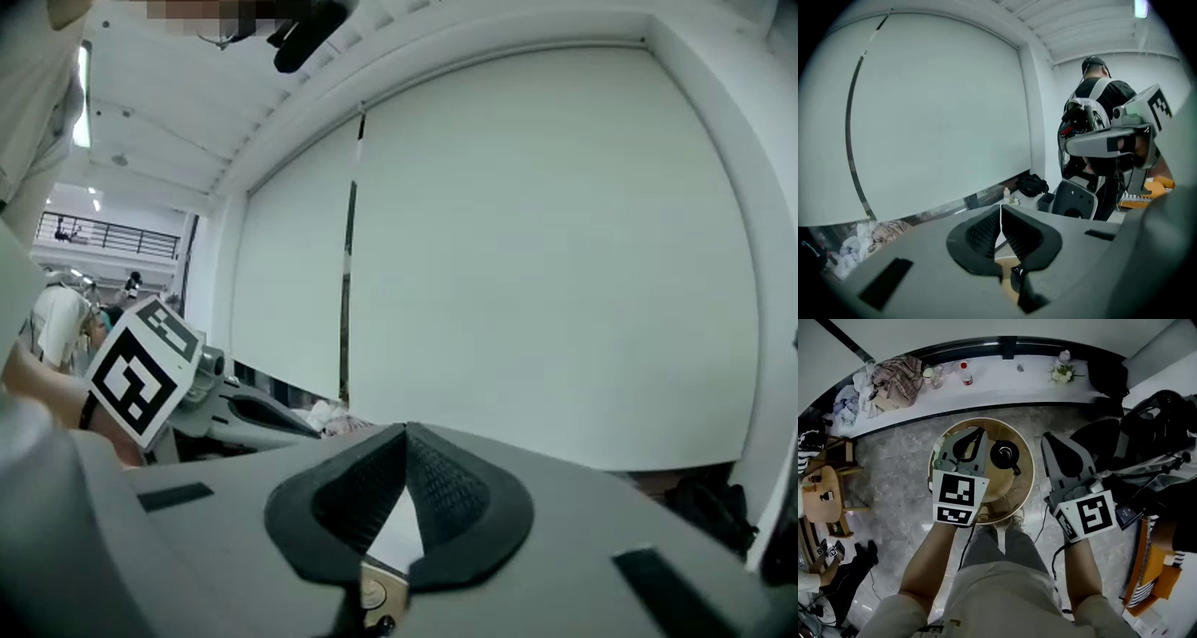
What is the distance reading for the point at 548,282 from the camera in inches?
25.42

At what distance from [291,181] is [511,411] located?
7.306ft

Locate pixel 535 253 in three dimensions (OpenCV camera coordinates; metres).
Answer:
(0.474, -0.227, 0.671)

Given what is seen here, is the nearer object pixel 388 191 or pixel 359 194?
pixel 388 191

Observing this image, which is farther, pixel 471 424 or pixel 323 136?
pixel 323 136

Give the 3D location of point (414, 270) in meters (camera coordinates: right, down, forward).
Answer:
(0.068, -0.206, 0.925)

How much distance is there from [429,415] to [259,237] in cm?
211.5

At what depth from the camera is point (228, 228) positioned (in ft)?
6.79

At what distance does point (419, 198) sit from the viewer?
3.066 ft

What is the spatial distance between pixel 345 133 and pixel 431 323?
4.953ft

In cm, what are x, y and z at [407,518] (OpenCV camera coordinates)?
(2.8, 78.4, 69.4)

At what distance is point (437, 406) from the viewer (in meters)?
0.83

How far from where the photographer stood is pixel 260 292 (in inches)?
66.69

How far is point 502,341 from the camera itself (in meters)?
0.72

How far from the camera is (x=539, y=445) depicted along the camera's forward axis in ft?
2.01

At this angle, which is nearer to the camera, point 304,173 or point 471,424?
point 471,424

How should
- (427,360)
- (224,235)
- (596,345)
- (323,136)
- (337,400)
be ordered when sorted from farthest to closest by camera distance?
(224,235) > (323,136) > (337,400) > (427,360) > (596,345)

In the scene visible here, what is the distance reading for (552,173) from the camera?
24.85 inches

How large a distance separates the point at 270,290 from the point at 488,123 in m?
1.77

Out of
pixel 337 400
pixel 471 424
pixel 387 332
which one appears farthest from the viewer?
pixel 337 400

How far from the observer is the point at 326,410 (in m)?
1.08

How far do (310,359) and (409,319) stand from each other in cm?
70.9

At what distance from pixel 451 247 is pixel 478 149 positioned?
0.49 meters
